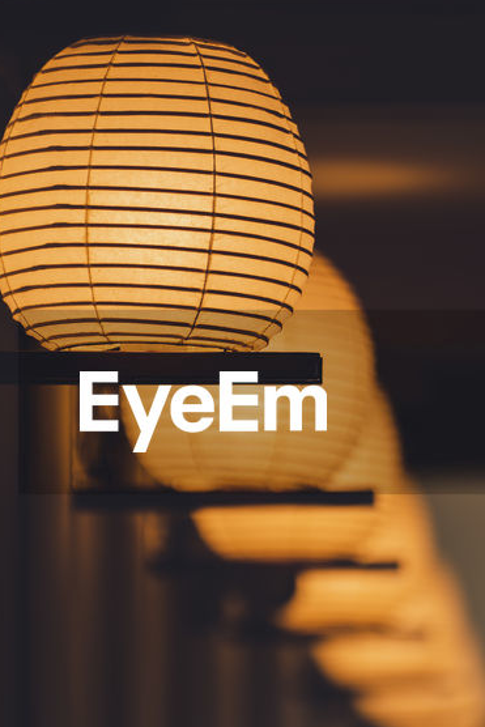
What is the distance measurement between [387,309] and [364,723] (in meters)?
2.31

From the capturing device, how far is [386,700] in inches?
622

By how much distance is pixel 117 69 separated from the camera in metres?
4.52

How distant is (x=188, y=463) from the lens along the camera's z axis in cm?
645

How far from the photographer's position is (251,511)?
26.2ft

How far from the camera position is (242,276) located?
4.35 m

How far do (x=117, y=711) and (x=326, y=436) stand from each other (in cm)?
309

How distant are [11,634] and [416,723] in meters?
10.0

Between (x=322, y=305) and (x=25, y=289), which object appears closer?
(x=25, y=289)

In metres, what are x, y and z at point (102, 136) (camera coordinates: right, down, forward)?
(-0.15, -0.24, 4.41)

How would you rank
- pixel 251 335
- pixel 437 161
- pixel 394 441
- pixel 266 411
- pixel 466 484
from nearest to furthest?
pixel 251 335
pixel 266 411
pixel 394 441
pixel 437 161
pixel 466 484

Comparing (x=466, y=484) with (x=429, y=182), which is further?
(x=466, y=484)

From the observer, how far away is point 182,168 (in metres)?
4.35

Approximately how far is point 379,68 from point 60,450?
6.53 ft

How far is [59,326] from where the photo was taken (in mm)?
4440

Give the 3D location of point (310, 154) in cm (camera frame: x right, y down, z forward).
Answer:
(19, -58, 1179)

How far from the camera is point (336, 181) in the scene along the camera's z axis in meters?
12.2

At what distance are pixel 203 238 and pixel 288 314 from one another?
378mm

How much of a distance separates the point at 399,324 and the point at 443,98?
565cm

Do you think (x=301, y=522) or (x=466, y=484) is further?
(x=466, y=484)

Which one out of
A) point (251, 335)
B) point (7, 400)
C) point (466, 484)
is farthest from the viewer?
point (466, 484)

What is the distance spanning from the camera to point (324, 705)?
16.7 m

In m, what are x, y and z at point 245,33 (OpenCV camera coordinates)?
(0.01, -0.70, 8.95)
